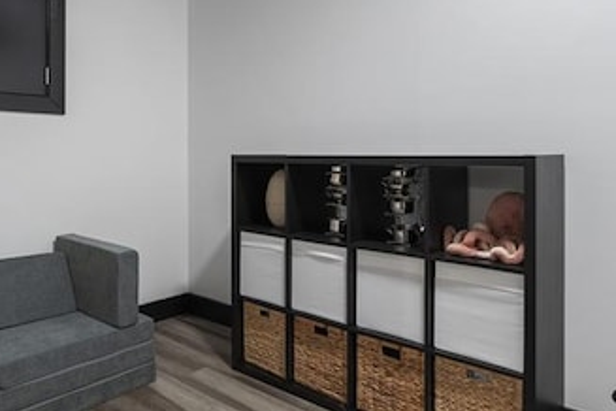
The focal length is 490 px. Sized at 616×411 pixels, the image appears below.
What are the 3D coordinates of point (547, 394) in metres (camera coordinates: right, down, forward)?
(0.94, 0.73, 2.06)

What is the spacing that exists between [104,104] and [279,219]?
1.52 m

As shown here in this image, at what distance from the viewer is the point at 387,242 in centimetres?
242

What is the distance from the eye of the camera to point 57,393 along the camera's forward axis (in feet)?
7.81

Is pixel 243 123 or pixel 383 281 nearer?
pixel 383 281

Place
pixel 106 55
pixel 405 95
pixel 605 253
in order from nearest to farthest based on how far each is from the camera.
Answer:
pixel 605 253 < pixel 405 95 < pixel 106 55

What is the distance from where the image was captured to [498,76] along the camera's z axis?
89.3 inches

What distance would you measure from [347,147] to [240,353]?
1314 millimetres

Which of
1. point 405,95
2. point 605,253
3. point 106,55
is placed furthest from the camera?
point 106,55

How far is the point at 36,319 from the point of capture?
275cm

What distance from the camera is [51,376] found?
2.35 metres

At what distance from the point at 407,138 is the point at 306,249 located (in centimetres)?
79

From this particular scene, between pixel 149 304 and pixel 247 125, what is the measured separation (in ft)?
4.84

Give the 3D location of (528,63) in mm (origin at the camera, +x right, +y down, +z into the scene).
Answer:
(992, -647, 2178)

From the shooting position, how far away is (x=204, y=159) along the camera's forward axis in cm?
368

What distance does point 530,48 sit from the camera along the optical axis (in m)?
2.16

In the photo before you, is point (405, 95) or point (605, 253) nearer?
point (605, 253)

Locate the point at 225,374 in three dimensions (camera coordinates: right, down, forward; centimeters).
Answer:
(-46, 92, 289)

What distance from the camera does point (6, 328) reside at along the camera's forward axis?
2.62 meters

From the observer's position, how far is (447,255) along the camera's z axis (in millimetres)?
2109

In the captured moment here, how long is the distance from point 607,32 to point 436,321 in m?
1.38

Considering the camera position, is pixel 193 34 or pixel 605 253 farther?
pixel 193 34

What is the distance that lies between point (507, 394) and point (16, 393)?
2.05 m
